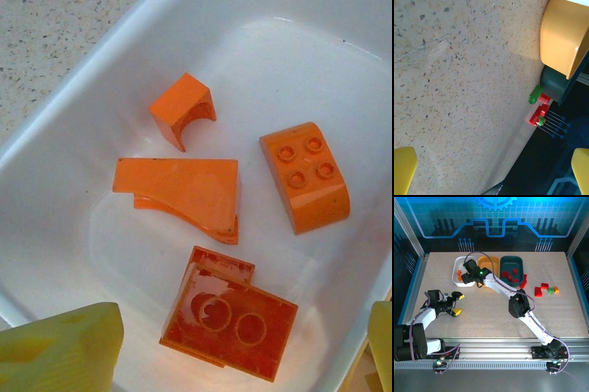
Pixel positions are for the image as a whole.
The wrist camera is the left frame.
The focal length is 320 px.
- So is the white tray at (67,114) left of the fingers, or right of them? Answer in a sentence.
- The white tray at (67,114) lies to the gripper's left.
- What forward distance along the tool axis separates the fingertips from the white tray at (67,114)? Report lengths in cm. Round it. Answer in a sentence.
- In the gripper's forward direction, the gap from the tips to the white tray at (67,114) measures 9 cm.
